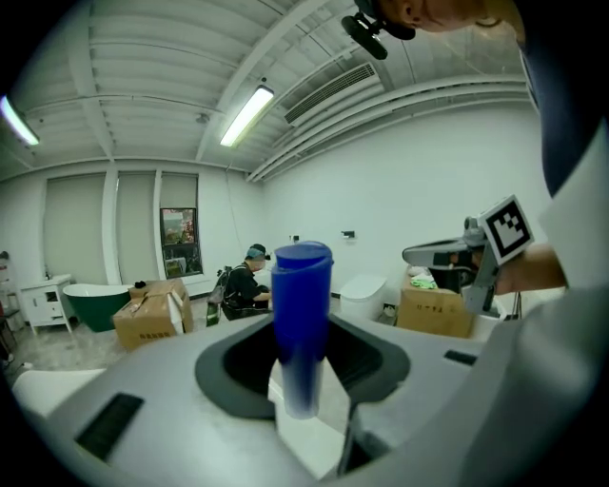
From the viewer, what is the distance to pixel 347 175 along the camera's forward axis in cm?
193.4

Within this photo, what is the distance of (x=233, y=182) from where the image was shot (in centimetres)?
293.9

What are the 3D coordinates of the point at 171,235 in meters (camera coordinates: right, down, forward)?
(-2.475, -0.164, 2.167)

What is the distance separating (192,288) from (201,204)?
5.523 feet

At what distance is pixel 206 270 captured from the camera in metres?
2.532

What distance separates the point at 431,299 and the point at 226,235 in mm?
3310

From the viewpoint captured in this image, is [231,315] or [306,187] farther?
[306,187]

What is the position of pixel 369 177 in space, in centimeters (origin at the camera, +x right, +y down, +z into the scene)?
(90.2, -89.7, 172.4)

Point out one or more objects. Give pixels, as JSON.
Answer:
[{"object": "blue bottle", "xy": [301, 313]}]

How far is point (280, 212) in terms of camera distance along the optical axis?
306.2cm

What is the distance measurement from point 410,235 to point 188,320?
9.298 ft

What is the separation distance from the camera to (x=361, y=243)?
1910 millimetres

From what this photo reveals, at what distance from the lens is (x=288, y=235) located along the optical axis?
2.921 meters

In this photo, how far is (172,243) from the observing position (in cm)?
217.9

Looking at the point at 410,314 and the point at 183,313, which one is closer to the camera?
the point at 410,314

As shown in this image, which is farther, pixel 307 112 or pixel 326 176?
pixel 326 176

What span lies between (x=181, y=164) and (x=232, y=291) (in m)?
2.798

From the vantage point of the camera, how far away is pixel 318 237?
241.0 centimetres
